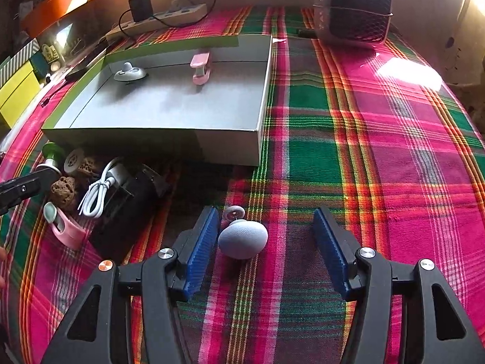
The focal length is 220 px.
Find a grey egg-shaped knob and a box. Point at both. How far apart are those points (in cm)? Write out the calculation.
Grey egg-shaped knob: at (243, 238), depth ≈ 9.9 cm
Box: at (153, 139), depth ≈ 13.2 cm
Gap in the image plane ≈ 8.2 cm
Depth gap = 13.2 − 9.9 = 3.3 cm
Total distance = √(gap in the image plane² + depth gap²) = √(8.2² + 3.3²) = 8.8 cm
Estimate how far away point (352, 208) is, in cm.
12.7
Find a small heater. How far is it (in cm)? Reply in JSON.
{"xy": [354, 9], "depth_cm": 21.3}
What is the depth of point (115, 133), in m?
0.129
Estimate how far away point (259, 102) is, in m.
0.187
